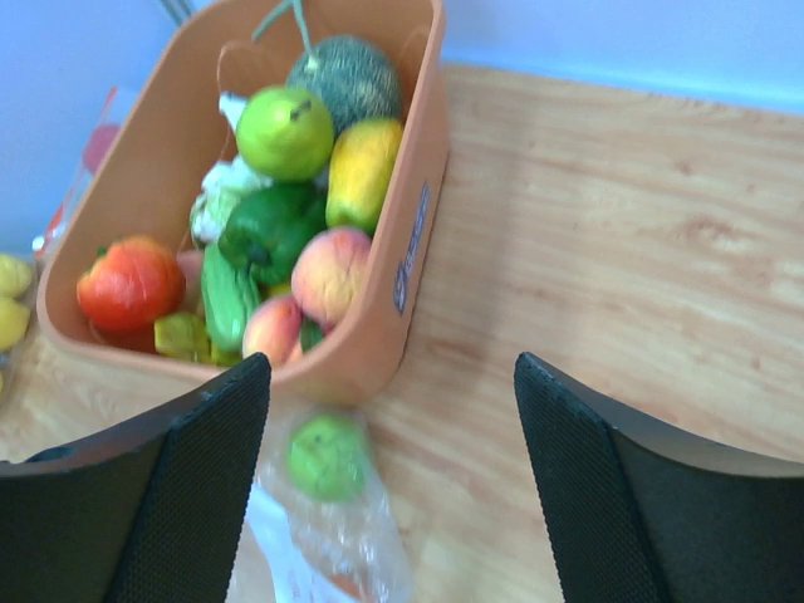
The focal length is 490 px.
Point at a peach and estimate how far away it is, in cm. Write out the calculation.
Location: (331, 266)
Edge pixels: (306, 313), (355, 228)
Apparent size = sqrt((355 - 306)^2 + (313 - 228)^2) = 98 px
Actual size: about 6.8 cm
Distance from the camera = focal length * actual size / apparent size = 490 * 6.8 / 98 = 34.0 cm
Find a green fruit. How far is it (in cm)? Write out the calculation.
Location: (285, 132)
Edge pixels: (241, 114), (331, 151)
Apparent size = sqrt((331 - 241)^2 + (151 - 114)^2) = 97 px
Actual size: about 7.0 cm
Distance from the camera = focal length * actual size / apparent size = 490 * 7.0 / 97 = 35.4 cm
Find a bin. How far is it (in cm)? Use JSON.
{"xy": [173, 135], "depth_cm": 47.5}
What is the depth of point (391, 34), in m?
0.472
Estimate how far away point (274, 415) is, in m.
0.460
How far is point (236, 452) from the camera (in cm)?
11.6
